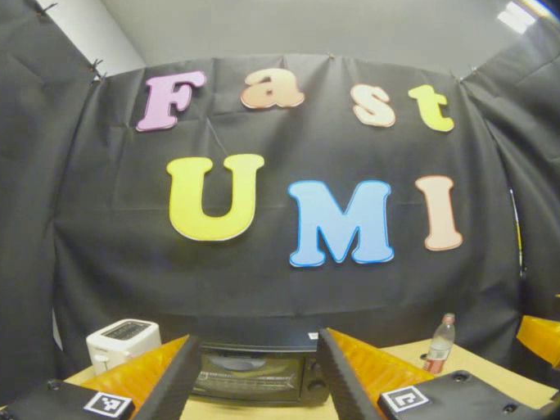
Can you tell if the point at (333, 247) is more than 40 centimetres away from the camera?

yes

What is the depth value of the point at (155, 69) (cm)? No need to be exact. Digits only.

106

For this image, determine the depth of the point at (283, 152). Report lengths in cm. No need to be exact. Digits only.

93

